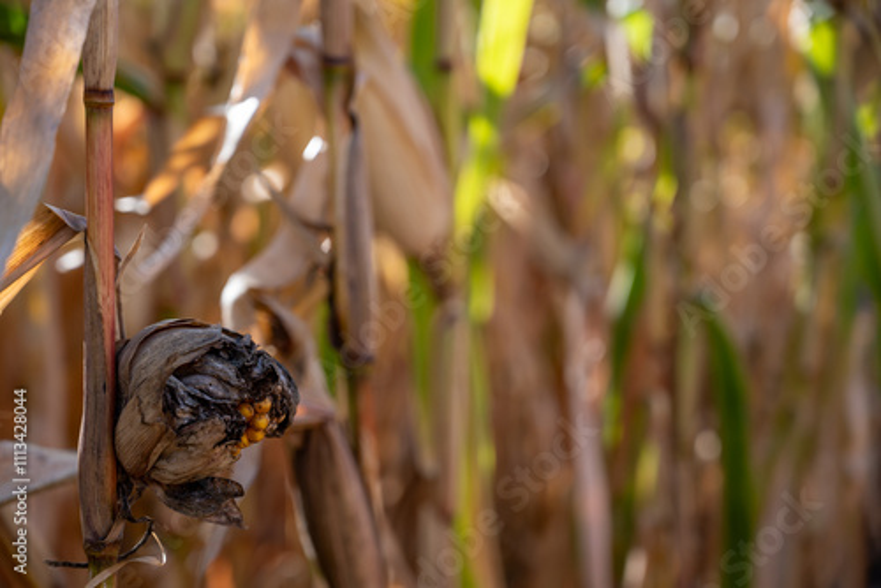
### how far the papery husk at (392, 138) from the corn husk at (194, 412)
0.433 m

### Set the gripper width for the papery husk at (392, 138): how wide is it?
0.061 m

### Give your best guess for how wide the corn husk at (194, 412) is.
0.095 m

